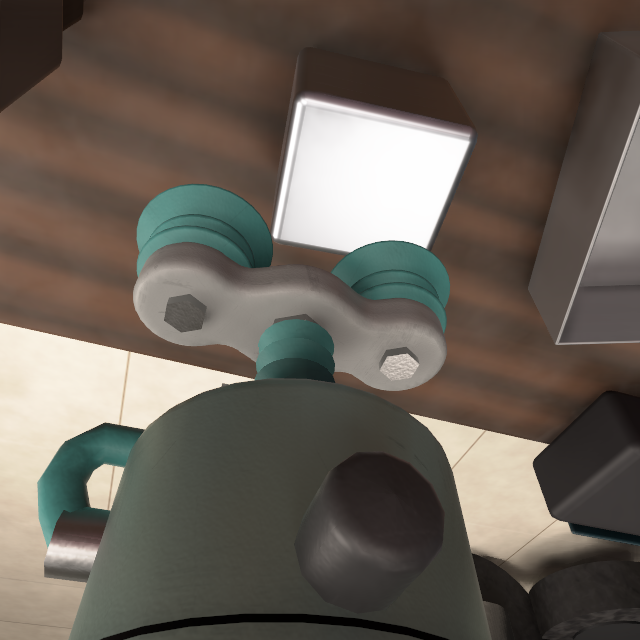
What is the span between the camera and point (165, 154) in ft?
0.859

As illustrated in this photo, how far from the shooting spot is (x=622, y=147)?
0.210 metres

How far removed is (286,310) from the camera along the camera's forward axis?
10.9 centimetres

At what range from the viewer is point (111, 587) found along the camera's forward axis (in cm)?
5.5

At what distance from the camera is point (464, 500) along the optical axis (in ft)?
6.905

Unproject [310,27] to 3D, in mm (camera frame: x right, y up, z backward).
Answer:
(-4, 126, -225)

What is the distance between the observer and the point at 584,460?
1.229 feet

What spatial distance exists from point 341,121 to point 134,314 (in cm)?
20.2

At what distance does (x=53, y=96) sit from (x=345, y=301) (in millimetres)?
211

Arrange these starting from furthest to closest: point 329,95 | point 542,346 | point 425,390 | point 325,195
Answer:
point 425,390 > point 542,346 > point 325,195 > point 329,95

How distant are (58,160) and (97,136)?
2.6cm

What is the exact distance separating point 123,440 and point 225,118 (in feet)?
0.677

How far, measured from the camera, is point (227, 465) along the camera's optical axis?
0.059 meters

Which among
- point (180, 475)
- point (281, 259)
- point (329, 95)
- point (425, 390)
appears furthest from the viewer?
point (425, 390)

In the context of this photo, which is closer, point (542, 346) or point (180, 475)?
point (180, 475)

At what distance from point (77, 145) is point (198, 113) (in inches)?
2.52

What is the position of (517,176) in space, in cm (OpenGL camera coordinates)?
(10.2, 7.4, -27.0)

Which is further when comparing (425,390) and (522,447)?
(522,447)

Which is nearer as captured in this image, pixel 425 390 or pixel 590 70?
pixel 590 70

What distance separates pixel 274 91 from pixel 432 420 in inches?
64.57

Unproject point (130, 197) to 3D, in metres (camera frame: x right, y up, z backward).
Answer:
(-0.100, 0.065, -0.277)

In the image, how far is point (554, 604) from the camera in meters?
2.141

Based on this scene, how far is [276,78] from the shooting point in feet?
0.782
